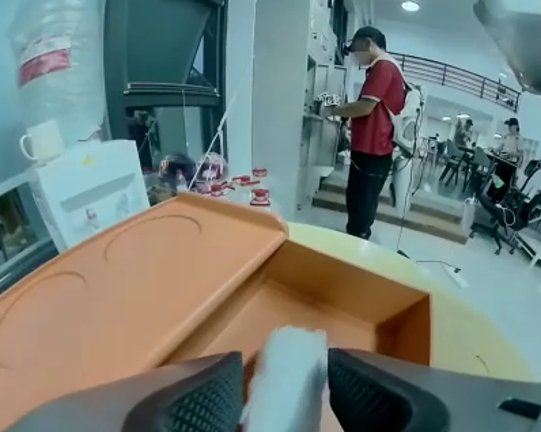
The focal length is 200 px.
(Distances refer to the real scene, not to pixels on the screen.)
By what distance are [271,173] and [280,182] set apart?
111 millimetres

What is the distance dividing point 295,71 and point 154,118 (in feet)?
3.79

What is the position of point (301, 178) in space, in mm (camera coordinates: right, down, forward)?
(258, -322, 1754)

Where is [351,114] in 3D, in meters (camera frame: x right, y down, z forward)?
(0.457, -0.602, 1.121)

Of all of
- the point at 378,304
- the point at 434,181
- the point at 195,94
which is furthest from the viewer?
the point at 434,181

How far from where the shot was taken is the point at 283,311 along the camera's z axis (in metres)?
0.16

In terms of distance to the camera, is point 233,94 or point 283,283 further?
point 233,94

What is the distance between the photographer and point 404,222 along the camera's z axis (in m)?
1.90

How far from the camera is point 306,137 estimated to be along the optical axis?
5.490 feet

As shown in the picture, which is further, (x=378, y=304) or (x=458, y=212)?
(x=458, y=212)

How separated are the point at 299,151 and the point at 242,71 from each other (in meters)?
0.77

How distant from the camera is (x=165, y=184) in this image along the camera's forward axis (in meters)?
1.18

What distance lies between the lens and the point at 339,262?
0.15 m

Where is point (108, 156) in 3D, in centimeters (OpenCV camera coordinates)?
(-45.4, -18.3, 50.2)

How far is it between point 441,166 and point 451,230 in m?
2.68

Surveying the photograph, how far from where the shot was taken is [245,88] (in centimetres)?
152.8

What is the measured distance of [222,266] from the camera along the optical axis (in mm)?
129

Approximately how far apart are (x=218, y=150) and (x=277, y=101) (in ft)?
2.05

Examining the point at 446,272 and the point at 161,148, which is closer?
the point at 446,272

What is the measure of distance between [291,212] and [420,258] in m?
1.18

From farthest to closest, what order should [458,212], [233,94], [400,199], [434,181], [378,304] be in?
1. [434,181]
2. [458,212]
3. [233,94]
4. [400,199]
5. [378,304]

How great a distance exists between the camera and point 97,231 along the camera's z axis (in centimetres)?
50.9

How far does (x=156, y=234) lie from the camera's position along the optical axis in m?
0.16
